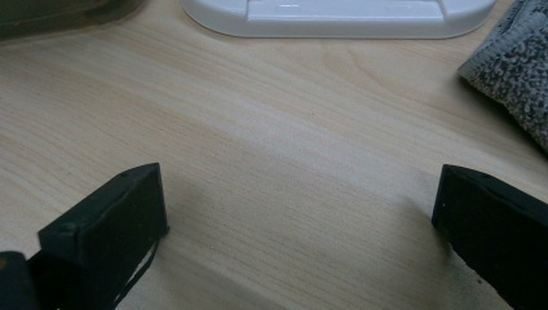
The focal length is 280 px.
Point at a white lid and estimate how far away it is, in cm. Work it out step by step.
Pixel: (290, 18)
Edge pixels: (194, 19), (485, 19)
Apparent span = 485 - 194 = 291 px
Actual span: about 14.3 cm
Depth = focal length * actual span / apparent span = 280 * 14.3 / 291 = 13.8 cm
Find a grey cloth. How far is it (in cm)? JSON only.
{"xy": [504, 69], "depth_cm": 9.8}
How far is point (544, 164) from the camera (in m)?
0.11
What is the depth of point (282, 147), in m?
0.11
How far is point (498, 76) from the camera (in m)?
0.10
